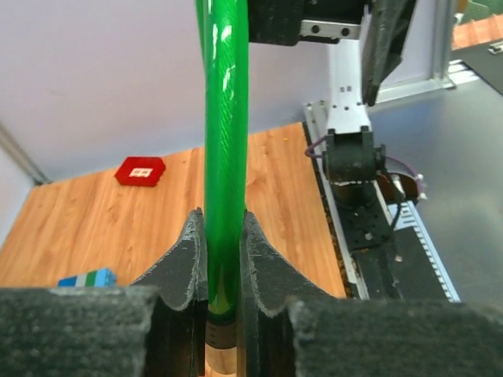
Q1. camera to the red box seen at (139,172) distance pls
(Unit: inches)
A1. about 33.2 in

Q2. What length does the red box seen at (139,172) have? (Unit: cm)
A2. about 11.5 cm

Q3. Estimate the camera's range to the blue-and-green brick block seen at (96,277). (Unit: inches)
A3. about 25.2 in

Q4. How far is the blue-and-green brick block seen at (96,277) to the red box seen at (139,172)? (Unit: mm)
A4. about 275 mm

